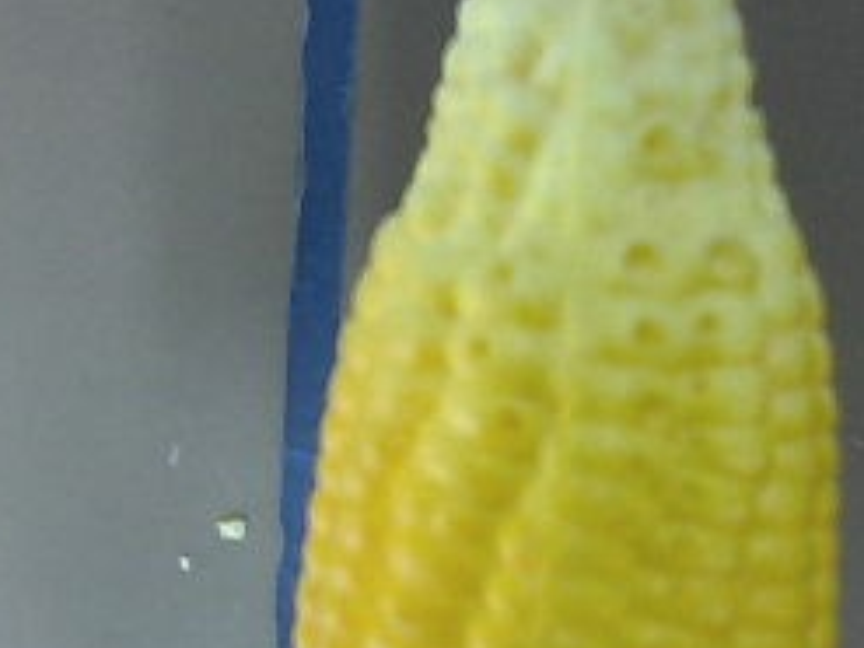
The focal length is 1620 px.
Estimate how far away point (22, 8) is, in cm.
30.4
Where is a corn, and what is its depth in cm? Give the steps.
Pixel: (568, 625)
Edges: (313, 524), (834, 545)
Span in pixels = √((834 − 313)² + (545 − 524)²) = 521 px
Physical span ≈ 4.2 cm
Distance = focal length × physical span / span in pixels = 1620 × 4.2 / 521 = 13.1 cm
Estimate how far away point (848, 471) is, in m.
0.328
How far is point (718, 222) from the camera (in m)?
0.121
